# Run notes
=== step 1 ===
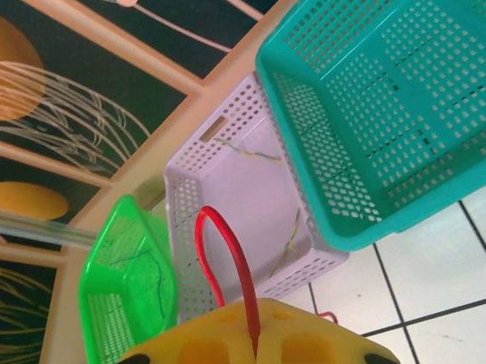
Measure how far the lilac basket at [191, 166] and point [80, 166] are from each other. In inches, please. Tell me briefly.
Straight-line distance, the lilac basket at [191, 166] to point [80, 166]: 10.3 inches.
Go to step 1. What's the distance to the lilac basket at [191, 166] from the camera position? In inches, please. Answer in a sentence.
The distance between the lens and the lilac basket at [191, 166] is 26.8 inches.
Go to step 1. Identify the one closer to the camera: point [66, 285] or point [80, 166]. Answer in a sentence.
For point [66, 285] versus point [80, 166], closer to the camera is point [80, 166].
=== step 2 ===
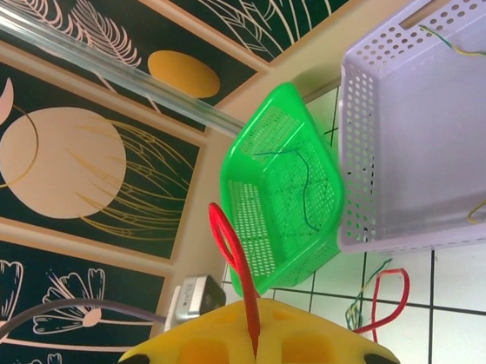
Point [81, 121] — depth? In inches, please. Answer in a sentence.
In camera coordinates, point [81, 121] has a depth of 31.1 inches.
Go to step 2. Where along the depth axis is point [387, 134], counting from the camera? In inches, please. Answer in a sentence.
The distance from the camera to point [387, 134] is 20.8 inches.
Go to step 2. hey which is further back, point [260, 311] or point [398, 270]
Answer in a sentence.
Between point [260, 311] and point [398, 270], the object deeper in the scene is point [398, 270].
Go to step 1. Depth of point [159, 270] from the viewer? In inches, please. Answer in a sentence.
The camera depth at point [159, 270] is 27.6 inches.
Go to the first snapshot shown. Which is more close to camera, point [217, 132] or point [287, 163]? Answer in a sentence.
When point [217, 132] and point [287, 163] are compared by distance to the camera, the closer is point [287, 163].
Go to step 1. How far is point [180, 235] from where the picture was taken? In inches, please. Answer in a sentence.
Point [180, 235] has a depth from the camera of 23.0 inches.
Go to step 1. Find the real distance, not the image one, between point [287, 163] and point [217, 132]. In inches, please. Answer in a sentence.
Taking depth into account, point [287, 163] and point [217, 132] are 9.4 inches apart.
